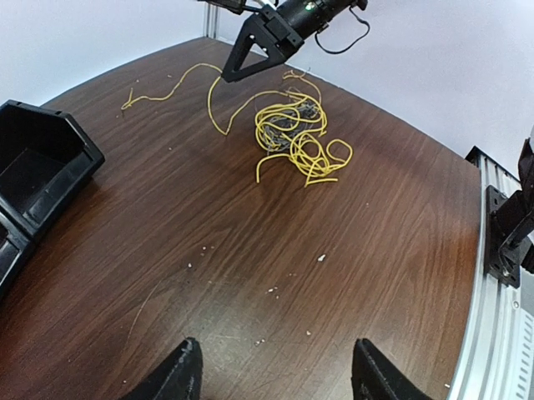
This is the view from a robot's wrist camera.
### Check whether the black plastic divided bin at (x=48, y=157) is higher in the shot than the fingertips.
Yes.

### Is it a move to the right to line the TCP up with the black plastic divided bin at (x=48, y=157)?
No

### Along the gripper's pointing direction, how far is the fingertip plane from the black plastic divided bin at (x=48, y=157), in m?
Approximately 0.219 m.

